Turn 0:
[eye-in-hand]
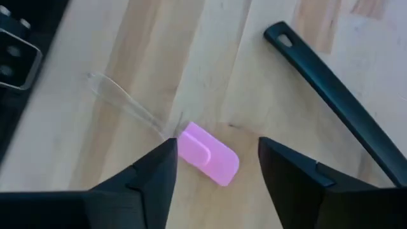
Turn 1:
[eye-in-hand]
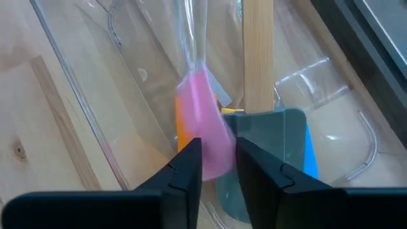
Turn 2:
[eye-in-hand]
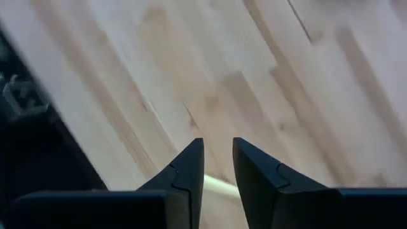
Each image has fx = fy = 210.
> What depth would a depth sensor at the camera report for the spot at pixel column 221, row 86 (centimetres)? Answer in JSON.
{"answer_cm": 27}
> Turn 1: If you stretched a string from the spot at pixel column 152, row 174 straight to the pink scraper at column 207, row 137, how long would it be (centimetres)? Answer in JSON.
{"answer_cm": 7}
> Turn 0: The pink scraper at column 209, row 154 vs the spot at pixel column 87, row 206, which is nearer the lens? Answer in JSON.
{"answer": "spot at pixel column 87, row 206"}
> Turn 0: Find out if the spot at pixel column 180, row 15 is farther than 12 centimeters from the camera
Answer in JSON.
{"answer": true}
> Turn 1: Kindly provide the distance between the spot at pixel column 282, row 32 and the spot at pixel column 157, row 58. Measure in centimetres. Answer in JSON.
{"answer_cm": 11}
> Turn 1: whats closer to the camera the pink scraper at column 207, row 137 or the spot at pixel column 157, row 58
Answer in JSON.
{"answer": "pink scraper at column 207, row 137"}
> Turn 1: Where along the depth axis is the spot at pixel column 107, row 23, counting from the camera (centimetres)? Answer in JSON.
{"answer_cm": 18}
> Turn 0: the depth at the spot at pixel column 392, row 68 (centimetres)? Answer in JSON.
{"answer_cm": 19}
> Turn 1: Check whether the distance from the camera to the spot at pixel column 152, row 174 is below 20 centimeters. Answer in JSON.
{"answer": true}
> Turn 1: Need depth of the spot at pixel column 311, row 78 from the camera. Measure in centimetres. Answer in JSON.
{"answer_cm": 17}
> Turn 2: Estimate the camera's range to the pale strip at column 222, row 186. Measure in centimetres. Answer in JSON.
{"answer_cm": 30}
